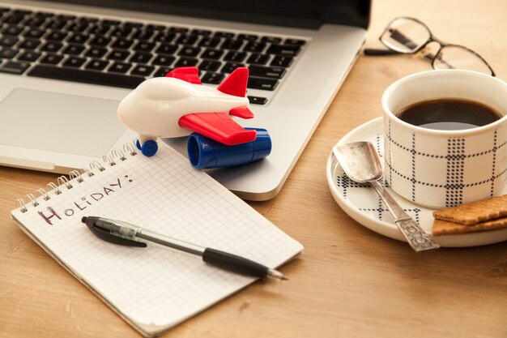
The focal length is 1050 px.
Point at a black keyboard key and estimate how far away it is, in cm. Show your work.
Position in the image: (86, 76)
Endpoints: (30, 70), (143, 80)
Apparent span = √((143 - 30)² + (80 - 70)²) = 113 px
True span ≈ 9.7 cm
Distance from the camera = focal length × true span / apparent span = 1050 × 9.7 / 113 = 90.1 cm
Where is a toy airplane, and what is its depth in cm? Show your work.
Position in the image: (187, 108)
Endpoints: (117, 113), (249, 104)
Apparent span = √((249 - 117)² + (113 - 104)²) = 132 px
True span ≈ 9.3 cm
Distance from the camera = focal length × true span / apparent span = 1050 × 9.3 / 132 = 74.0 cm
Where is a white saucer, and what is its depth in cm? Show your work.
Position in the image: (374, 207)
Endpoints: (327, 160), (496, 242)
Apparent span = √((496 - 327)² + (242 - 160)²) = 188 px
True span ≈ 12.7 cm
Distance from the camera = focal length × true span / apparent span = 1050 × 12.7 / 188 = 70.9 cm
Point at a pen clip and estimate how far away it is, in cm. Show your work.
Position in the image: (114, 237)
Endpoints: (86, 224), (146, 246)
Apparent span = √((146 - 86)² + (246 - 224)²) = 64 px
True span ≈ 4.2 cm
Distance from the camera = focal length × true span / apparent span = 1050 × 4.2 / 64 = 68.9 cm
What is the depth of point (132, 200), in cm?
73.1
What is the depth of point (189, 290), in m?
0.660
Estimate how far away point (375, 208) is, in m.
0.705
